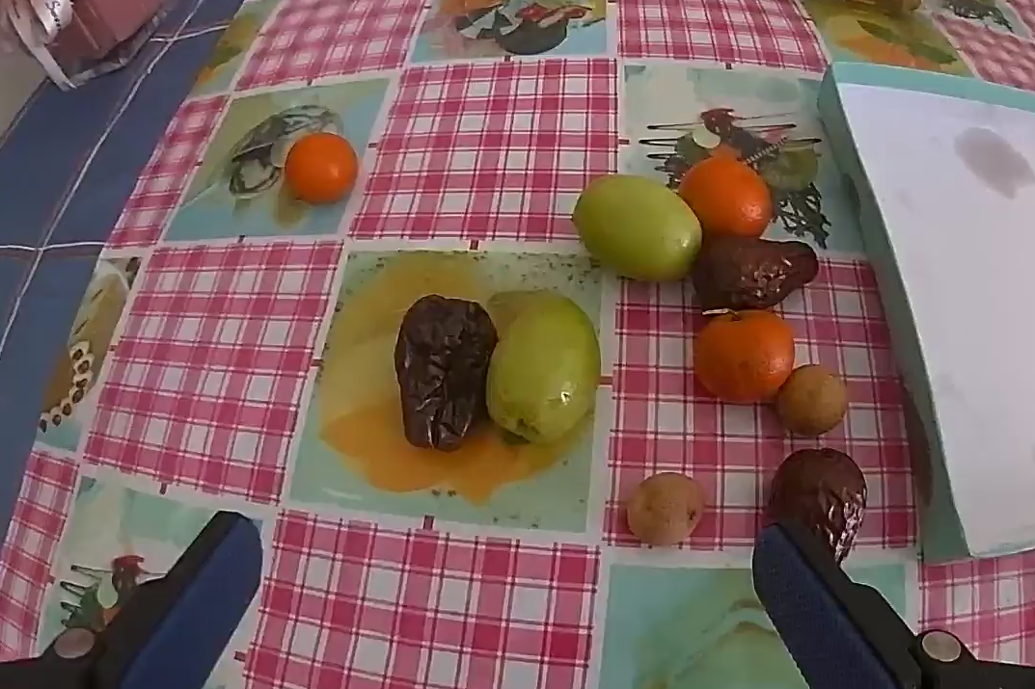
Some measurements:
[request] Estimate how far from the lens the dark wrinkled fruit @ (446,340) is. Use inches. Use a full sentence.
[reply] Along the camera's viewing axis, the dark wrinkled fruit @ (446,340) is 7.7 in out.
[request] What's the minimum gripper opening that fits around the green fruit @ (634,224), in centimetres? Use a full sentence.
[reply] The green fruit @ (634,224) measures 4.7 cm across.
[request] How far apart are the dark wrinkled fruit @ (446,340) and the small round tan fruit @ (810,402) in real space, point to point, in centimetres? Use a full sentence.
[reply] The segment joining the dark wrinkled fruit @ (446,340) and the small round tan fruit @ (810,402) has a length of 12.5 cm.
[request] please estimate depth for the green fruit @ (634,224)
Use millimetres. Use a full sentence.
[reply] The green fruit @ (634,224) is at a depth of 205 mm.
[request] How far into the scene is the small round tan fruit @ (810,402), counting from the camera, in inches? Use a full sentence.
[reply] From the viewpoint of this photo, the small round tan fruit @ (810,402) is 7.0 in away.
